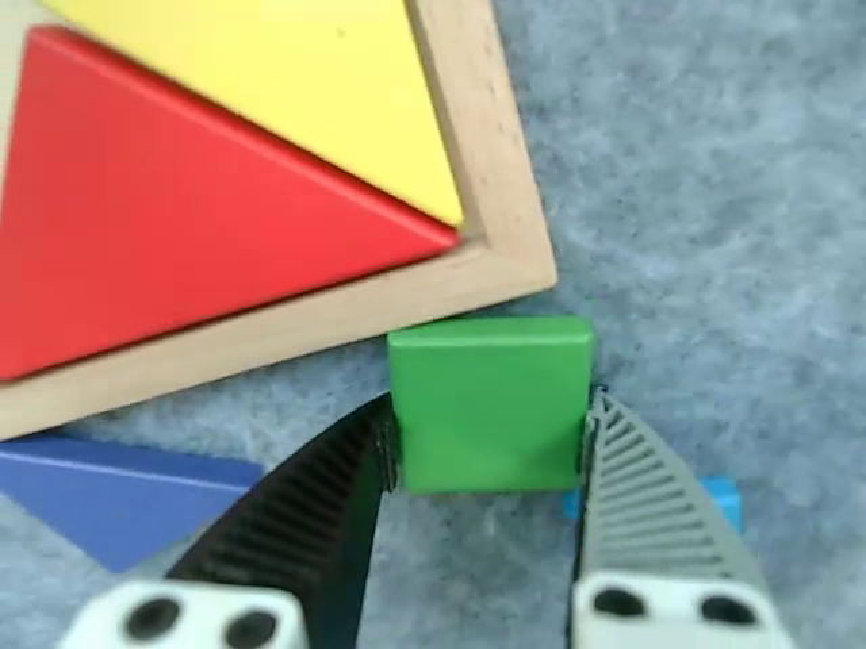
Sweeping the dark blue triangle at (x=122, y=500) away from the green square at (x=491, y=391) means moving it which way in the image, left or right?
Left.

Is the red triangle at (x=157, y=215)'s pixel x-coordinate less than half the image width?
Yes.

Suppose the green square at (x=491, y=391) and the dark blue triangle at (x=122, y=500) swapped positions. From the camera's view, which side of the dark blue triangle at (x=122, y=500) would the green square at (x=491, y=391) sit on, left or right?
Left.

